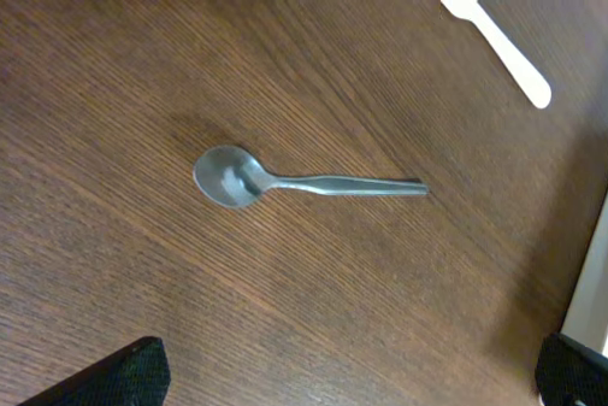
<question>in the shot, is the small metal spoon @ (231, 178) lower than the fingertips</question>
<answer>No.</answer>
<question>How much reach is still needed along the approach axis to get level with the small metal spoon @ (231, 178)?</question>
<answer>The small metal spoon @ (231, 178) is 9.6 cm ahead.</answer>
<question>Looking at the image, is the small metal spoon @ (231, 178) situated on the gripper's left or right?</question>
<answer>It's left for the small metal spoon @ (231, 178).</answer>
